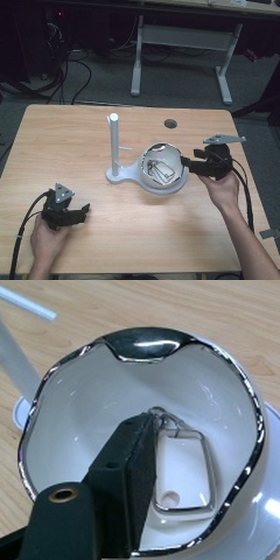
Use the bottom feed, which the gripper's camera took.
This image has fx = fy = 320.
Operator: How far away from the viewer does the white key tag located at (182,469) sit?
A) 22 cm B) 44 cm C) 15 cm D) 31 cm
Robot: A) 22 cm
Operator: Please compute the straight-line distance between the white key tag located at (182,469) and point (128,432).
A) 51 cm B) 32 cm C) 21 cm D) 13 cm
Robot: D) 13 cm
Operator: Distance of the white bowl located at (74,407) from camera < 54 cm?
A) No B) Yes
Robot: B) Yes
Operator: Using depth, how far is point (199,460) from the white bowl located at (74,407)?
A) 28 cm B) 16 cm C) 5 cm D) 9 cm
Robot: D) 9 cm
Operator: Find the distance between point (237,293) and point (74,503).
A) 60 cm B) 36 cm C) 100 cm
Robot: B) 36 cm
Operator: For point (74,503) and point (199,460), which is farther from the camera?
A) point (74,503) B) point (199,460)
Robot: B) point (199,460)
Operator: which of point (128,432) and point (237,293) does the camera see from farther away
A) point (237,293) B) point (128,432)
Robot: A) point (237,293)
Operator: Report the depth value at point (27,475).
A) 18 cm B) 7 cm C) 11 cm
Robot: A) 18 cm
